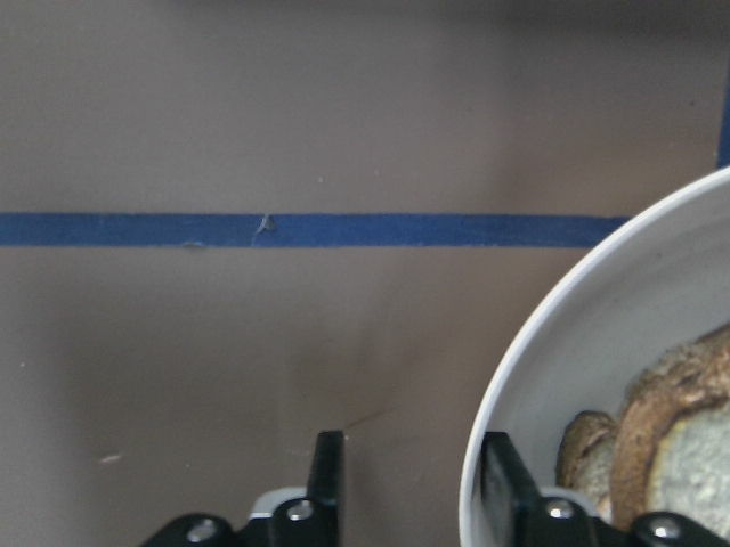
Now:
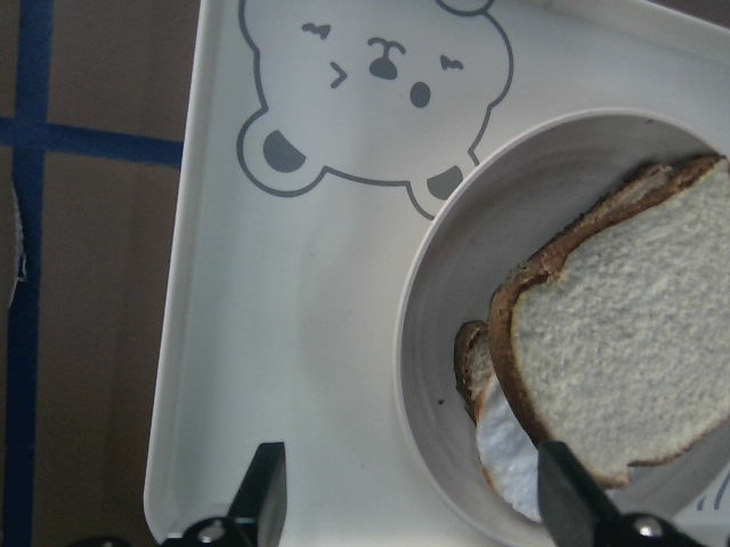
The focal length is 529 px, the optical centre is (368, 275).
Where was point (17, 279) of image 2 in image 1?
out of view
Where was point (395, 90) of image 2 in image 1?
out of view
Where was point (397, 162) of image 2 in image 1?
out of view
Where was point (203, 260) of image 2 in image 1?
out of view
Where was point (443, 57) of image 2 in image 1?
out of view
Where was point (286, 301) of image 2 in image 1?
out of view
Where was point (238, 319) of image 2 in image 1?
out of view
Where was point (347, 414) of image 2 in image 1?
out of view
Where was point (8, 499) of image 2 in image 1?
out of view
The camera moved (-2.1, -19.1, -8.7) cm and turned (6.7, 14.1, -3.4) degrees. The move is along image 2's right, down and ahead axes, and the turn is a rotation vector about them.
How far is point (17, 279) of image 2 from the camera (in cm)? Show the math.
Match in image 1: out of view, so can't triangulate
Depth ~ 19.0 cm
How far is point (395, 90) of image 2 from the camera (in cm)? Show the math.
Match in image 1: out of view, so can't triangulate
Depth ~ 21.6 cm
